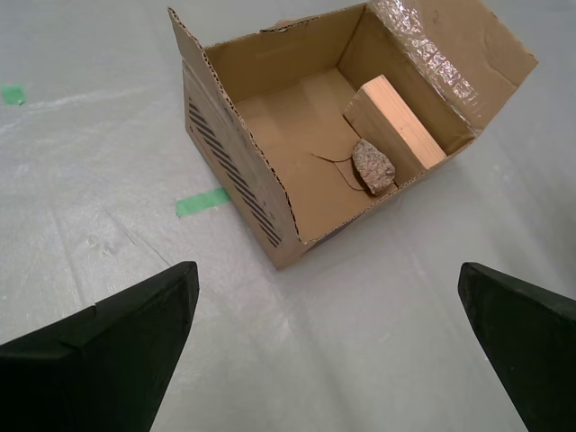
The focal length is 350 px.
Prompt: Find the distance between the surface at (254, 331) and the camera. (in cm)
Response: 36.1

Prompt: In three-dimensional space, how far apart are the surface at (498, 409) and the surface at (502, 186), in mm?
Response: 292

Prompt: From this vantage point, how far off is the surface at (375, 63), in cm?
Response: 44.2

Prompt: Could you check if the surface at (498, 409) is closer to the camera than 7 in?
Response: no

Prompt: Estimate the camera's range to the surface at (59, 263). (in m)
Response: 0.338

